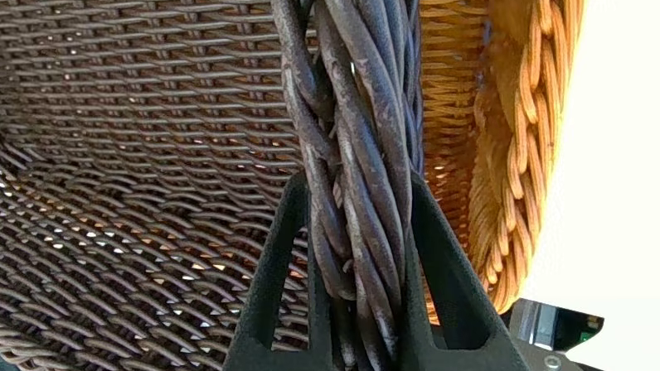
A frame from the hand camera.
Work out how far point x=233, y=100 is from the camera's viewpoint. I need it in cm. Reply in plain English.
Answer:
Close to 25.6 cm.
the camera and point x=134, y=62 more than 12 cm apart?
Answer:
Yes
How far into the scene is point x=634, y=308, counting from the camera? I need it in cm. Reply in plain English.
Answer:
29.1 cm from the camera.
